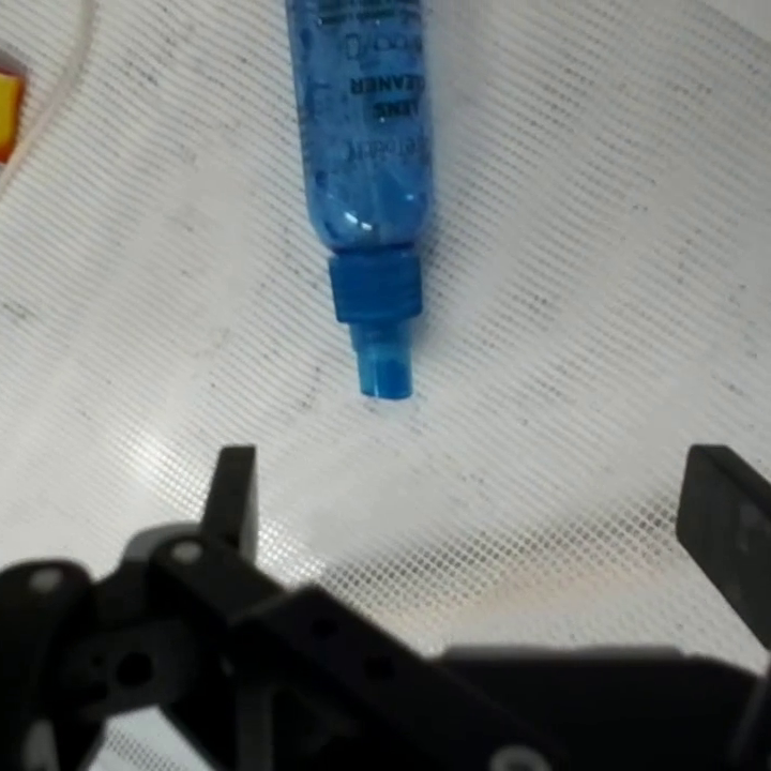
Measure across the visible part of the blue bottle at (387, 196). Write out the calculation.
True span ~ 3.0 cm
Edge pixels: (308, 202), (432, 193)
Apparent span = sqrt((432 - 308)**2 + (202 - 193)**2) = 124 px
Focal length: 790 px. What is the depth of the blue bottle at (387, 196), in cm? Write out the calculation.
Distance from the camera = focal length * true span / apparent span = 790 * 3.0 / 124 = 19.1 cm
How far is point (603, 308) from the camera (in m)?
0.201
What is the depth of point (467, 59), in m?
0.195
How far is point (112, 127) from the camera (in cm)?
22.0
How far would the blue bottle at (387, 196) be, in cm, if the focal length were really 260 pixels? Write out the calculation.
Distance from the camera = focal length * true span / apparent span = 260 * 3.0 / 124 = 6.3 cm
